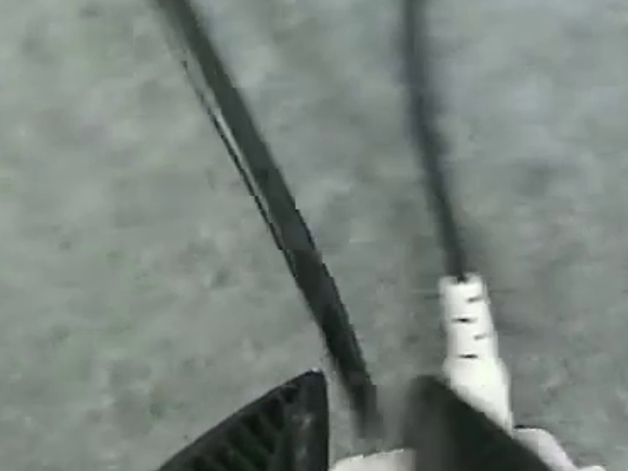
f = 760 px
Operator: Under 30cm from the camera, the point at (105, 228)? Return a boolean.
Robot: true
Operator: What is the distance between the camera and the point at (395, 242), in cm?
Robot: 16.7
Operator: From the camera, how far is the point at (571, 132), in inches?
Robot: 6.5
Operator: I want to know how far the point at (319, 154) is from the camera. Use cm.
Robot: 16.0
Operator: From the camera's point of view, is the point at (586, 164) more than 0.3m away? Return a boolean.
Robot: false
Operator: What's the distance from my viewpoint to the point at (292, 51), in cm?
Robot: 15.3
